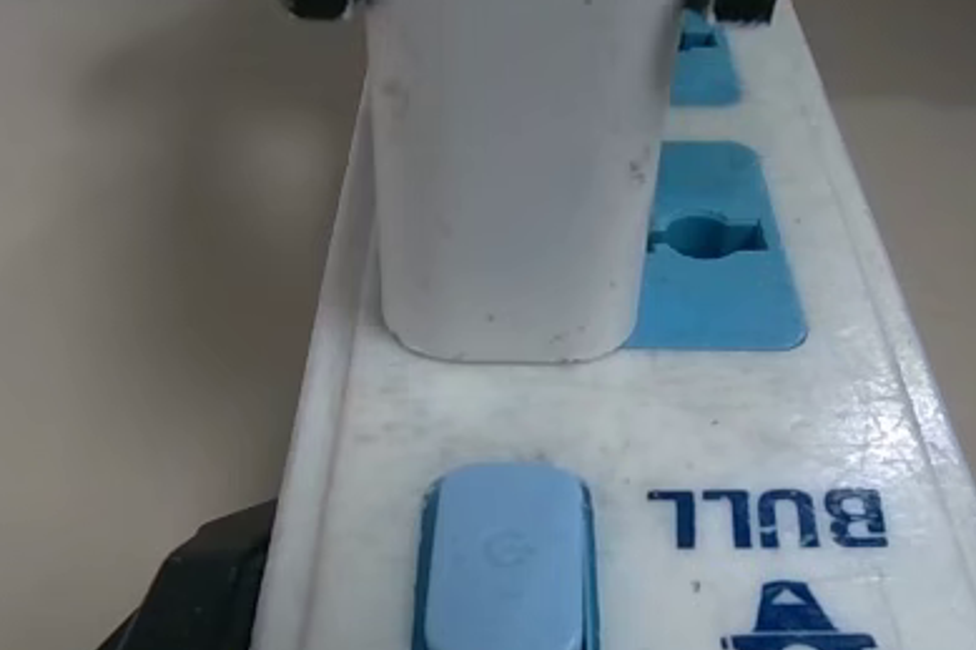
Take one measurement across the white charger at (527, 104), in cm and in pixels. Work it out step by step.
Real span ≈ 2.3 cm
Edges: (367, 104), (668, 104)
Span in pixels = 668 − 367 = 301 px
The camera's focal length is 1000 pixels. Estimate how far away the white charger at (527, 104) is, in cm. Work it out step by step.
Depth = focal length × real span ÷ span in pixels = 1000 × 2.3 ÷ 301 = 7.6 cm
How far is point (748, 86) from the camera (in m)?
0.118
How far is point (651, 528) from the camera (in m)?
0.075
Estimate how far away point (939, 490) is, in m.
0.079
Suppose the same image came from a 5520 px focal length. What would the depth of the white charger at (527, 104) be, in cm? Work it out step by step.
Depth = focal length × real span ÷ span in pixels = 5520 × 2.3 ÷ 301 = 42.2 cm
